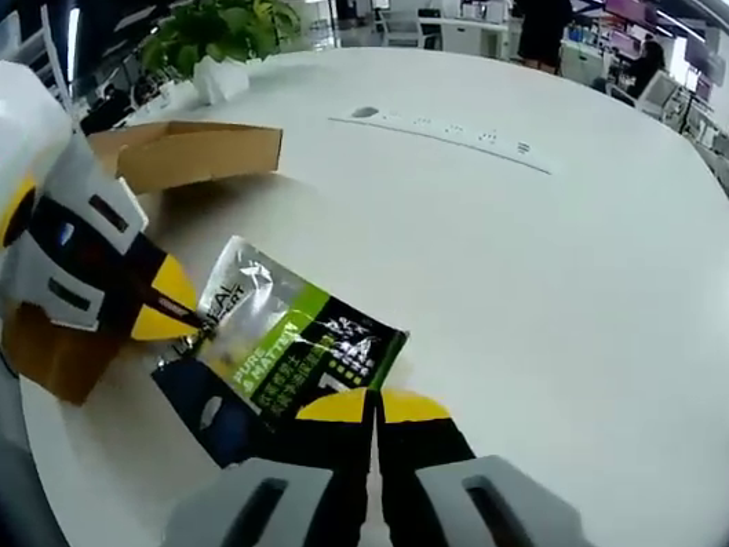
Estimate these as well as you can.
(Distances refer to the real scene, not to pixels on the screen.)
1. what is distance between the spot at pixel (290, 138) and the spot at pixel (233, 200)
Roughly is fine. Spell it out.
five inches
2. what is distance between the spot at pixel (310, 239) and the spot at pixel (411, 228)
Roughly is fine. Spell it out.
three inches
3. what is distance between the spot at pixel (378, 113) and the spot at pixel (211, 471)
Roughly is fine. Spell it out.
sixteen inches
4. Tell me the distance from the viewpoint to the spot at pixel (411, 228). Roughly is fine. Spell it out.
eight inches
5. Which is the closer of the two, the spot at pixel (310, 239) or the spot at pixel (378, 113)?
the spot at pixel (310, 239)
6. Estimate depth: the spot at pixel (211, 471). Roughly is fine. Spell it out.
four inches
